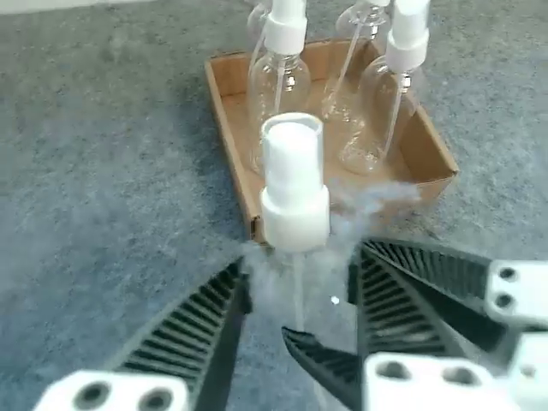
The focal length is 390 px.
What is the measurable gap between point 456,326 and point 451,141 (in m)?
0.247

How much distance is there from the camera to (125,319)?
9.91 inches

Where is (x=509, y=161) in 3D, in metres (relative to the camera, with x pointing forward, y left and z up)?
(0.334, -0.203, 0.038)

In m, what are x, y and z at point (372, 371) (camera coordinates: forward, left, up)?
(0.074, -0.019, -0.032)

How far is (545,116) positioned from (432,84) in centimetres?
10.8

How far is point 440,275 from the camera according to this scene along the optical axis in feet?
0.471

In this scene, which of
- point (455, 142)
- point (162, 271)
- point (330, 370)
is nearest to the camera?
point (330, 370)

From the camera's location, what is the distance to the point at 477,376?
7.1cm

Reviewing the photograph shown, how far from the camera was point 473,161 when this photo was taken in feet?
1.088

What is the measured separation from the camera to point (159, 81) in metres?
0.353

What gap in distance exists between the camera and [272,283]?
0.135 metres

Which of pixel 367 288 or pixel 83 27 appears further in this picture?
pixel 83 27

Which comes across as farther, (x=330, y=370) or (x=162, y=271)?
(x=162, y=271)

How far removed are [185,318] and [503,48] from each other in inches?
17.85

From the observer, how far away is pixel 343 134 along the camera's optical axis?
33.7cm

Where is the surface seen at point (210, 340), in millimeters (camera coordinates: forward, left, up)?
(93, 15, -33)

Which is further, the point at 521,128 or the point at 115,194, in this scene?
the point at 521,128

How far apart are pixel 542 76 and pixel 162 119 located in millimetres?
376

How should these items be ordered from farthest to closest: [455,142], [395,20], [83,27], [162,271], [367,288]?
[83,27]
[455,142]
[162,271]
[395,20]
[367,288]

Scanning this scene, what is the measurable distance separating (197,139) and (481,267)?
0.247 m

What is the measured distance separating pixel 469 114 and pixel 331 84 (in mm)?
131

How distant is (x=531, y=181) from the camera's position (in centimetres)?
32.5

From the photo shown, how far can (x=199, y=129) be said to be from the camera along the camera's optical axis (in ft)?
1.083
